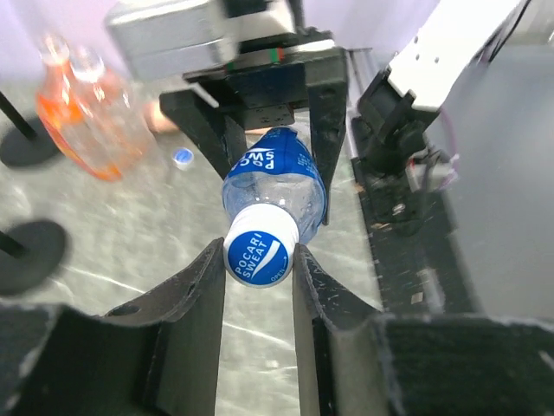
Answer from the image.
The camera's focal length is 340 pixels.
1. Using a camera frame where z increases straight out from the lens, is the z value of the white cap at (x=262, y=237) smaller than that of the bottle cap at (x=183, y=156)?
yes
2. When painting this scene from back to front, would the white cap at (x=262, y=237) be painted after the bottle cap at (x=183, y=156)?
yes
3. Printing this photo line by line beginning at the top, would the white cap at (x=262, y=237) start printing later than the bottle cap at (x=183, y=156)?
yes
4. Trimming the image upward from its lower edge, which of the white cap at (x=262, y=237) or the bottle cap at (x=183, y=156) is the last to be trimmed off?
the bottle cap
